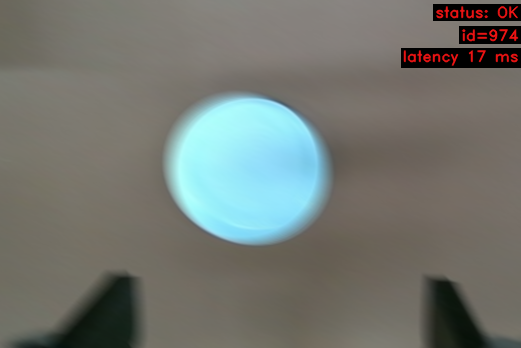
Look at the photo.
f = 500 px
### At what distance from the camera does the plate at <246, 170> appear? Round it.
24 inches

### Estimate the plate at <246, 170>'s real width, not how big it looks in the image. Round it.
7 inches

